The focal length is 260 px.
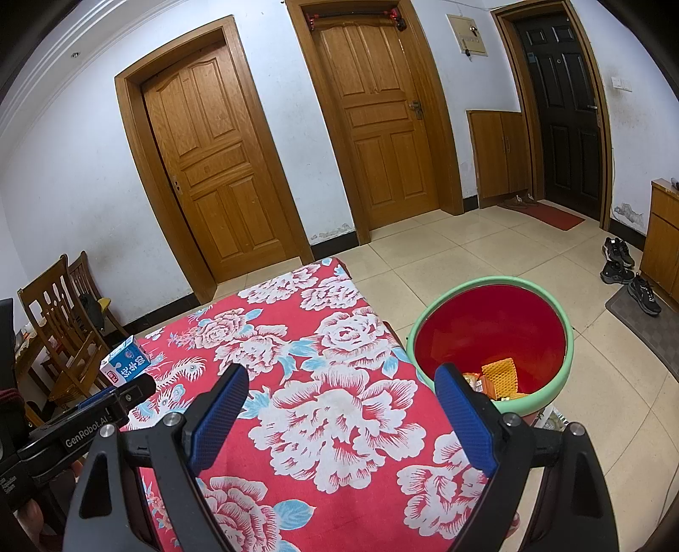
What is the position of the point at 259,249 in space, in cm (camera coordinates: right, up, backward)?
(-65.0, 37.5, -202.0)

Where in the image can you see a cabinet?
(664,237)

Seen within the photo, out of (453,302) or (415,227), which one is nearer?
(453,302)

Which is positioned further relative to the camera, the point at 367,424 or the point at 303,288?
the point at 303,288

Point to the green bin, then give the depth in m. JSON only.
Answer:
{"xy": [492, 346], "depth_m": 0.443}

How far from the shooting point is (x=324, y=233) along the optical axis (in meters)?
1.865

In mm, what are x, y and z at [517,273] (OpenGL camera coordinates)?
(959, 118, -1176)

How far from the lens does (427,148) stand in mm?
1899

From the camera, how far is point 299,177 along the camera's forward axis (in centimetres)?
161.5

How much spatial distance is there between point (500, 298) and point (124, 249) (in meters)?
2.288

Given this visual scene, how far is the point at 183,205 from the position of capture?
1.729 metres

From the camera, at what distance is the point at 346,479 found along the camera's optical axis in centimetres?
18.7

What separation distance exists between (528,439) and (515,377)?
1.545 ft

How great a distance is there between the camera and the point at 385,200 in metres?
2.052

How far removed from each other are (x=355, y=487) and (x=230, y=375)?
0.165m

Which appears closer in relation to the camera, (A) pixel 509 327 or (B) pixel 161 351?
(A) pixel 509 327

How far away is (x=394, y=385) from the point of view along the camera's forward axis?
26.0cm

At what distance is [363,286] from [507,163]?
182.4cm

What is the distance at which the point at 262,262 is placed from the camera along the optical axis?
81.83 inches
